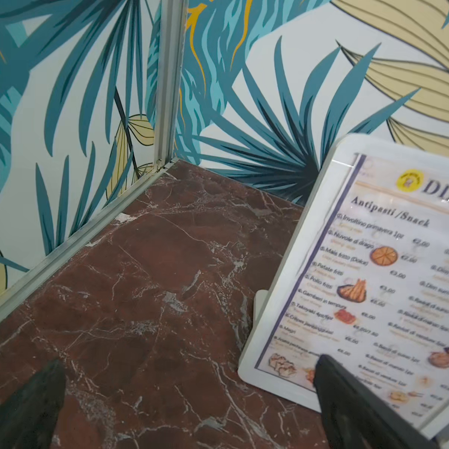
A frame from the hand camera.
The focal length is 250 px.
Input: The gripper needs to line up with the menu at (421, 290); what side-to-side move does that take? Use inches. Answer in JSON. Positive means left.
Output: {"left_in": -6.3}
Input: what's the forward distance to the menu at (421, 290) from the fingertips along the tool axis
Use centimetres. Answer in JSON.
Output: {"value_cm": 7.3}
